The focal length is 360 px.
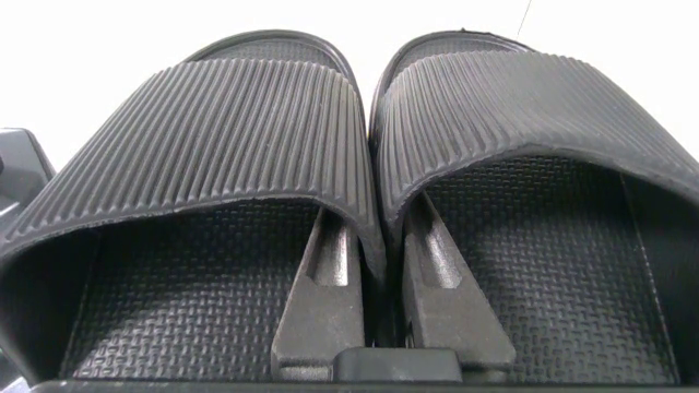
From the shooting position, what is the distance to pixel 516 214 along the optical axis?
11.6cm

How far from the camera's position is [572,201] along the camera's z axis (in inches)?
4.54

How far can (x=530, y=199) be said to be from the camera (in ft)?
0.380

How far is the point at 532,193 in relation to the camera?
11.5 centimetres

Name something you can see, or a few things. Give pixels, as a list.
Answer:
- black slippers [218, 142]

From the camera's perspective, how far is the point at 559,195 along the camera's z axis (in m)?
0.115

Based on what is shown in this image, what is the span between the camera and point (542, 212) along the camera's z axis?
117mm

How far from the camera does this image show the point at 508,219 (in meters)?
0.115
